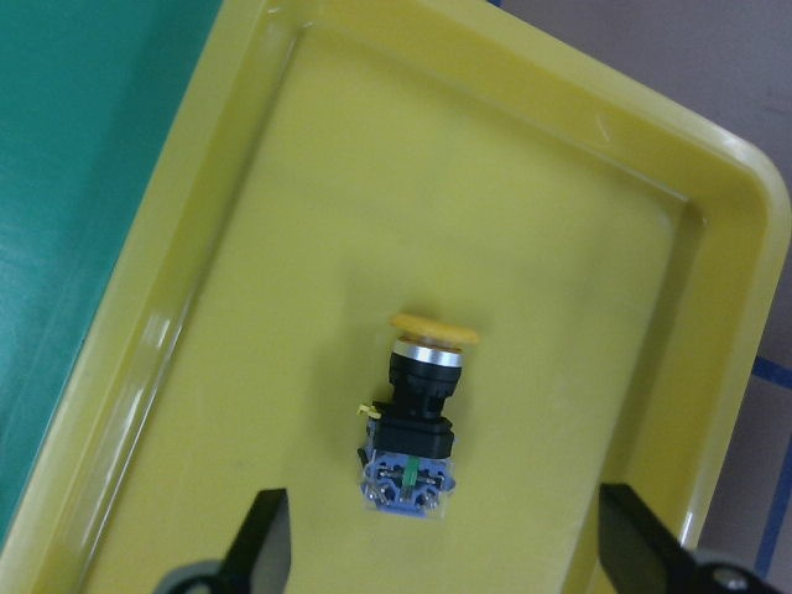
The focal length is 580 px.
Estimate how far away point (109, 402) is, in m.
0.200
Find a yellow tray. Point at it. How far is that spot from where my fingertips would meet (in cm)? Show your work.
Where the fingertips would meet: at (440, 504), depth ≈ 16.0 cm
Yellow tray: at (373, 160), depth ≈ 24.6 cm
Forward = object depth - fingertip depth = 24.6 - 16.0 = 8.6 cm
Right of the fingertips ≈ -2.3 cm
Down from the fingertips ≈ -11.6 cm
Straight-line distance = sqrt(forward^2 + right^2 + down^2) = sqrt(8.6^2 + (-2.3)^2 + (-11.6)^2) = 14.6 cm
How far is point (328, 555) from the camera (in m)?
0.242
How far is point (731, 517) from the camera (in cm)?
29.2
